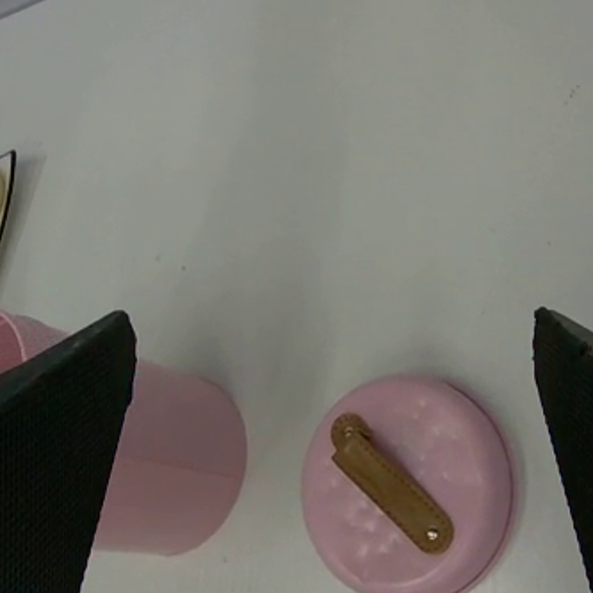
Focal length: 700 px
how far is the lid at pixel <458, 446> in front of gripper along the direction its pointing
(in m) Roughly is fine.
0.05
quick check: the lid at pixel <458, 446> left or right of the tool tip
right
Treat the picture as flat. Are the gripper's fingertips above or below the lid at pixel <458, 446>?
above
